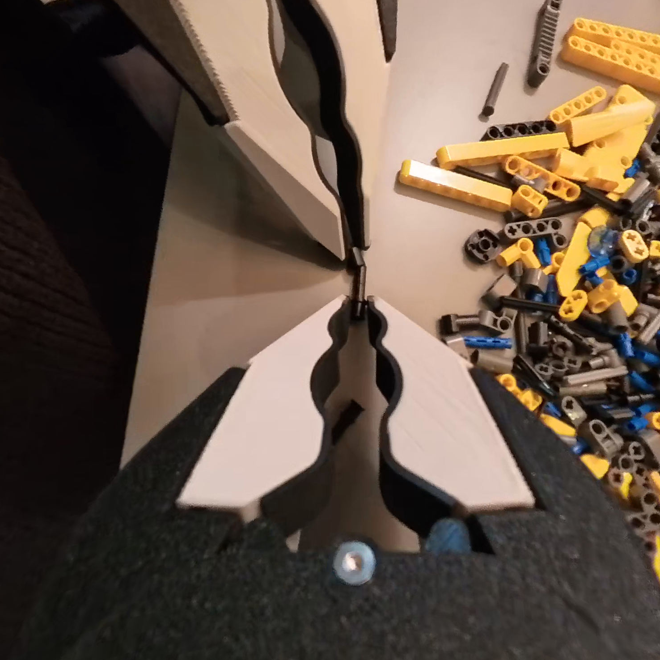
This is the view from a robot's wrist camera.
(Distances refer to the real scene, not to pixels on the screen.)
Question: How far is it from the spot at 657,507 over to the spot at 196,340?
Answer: It comes to 20.3 cm.

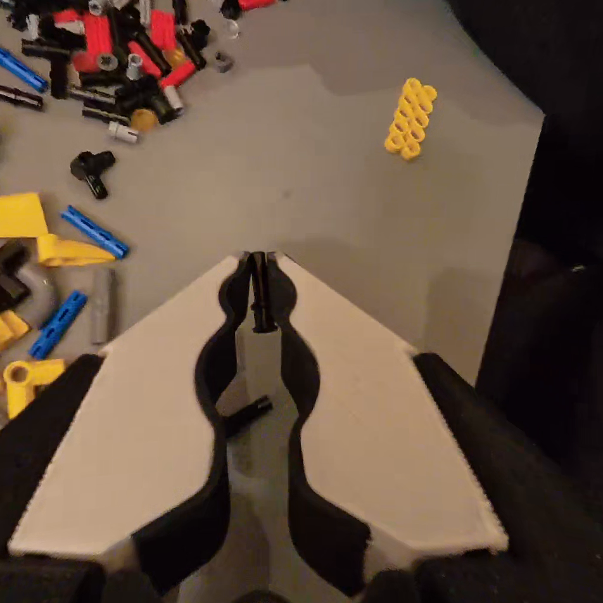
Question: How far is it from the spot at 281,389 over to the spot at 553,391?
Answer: It comes to 11.9 cm.

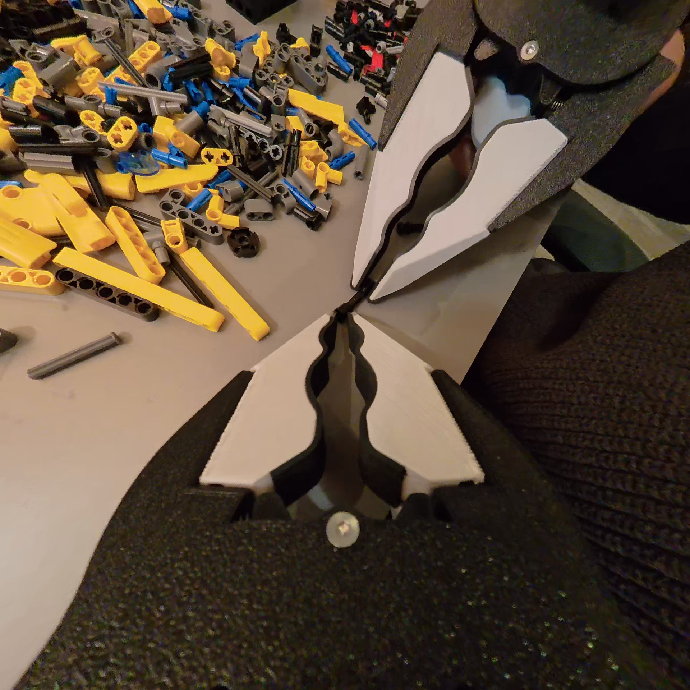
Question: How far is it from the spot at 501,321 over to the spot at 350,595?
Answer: It comes to 20.6 cm.

